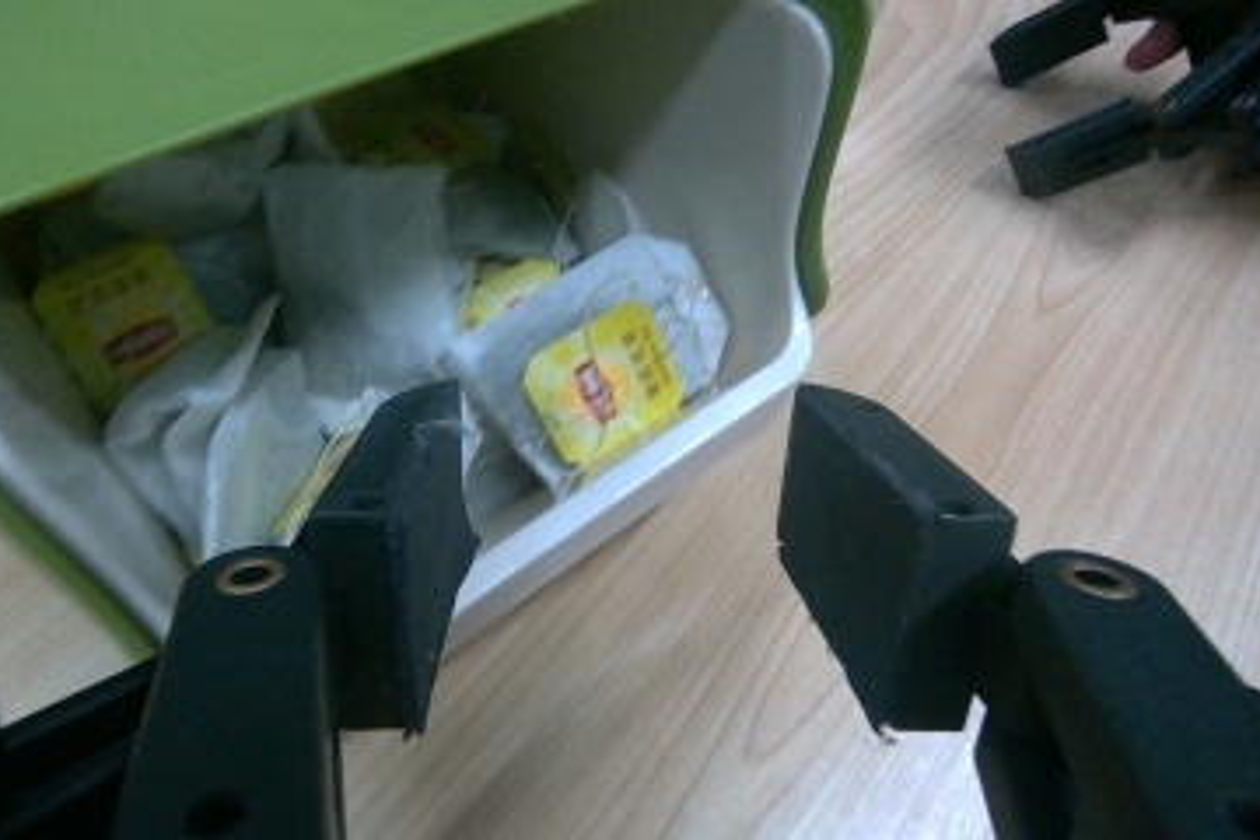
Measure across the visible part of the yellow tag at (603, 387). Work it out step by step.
Actual span: about 3.1 cm
Edges: (544, 420), (667, 353)
Span in pixels = sqrt((667 - 544)^2 + (420 - 353)^2) = 140 px
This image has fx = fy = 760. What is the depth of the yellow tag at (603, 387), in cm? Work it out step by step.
Depth = focal length * actual span / span in pixels = 760 * 3.1 / 140 = 16.8 cm
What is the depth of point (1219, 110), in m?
0.24
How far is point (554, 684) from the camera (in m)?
0.18
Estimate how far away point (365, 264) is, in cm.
16.1
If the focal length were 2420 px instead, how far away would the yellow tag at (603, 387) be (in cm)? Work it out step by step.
Depth = focal length * actual span / span in pixels = 2420 * 3.1 / 140 = 53.6 cm
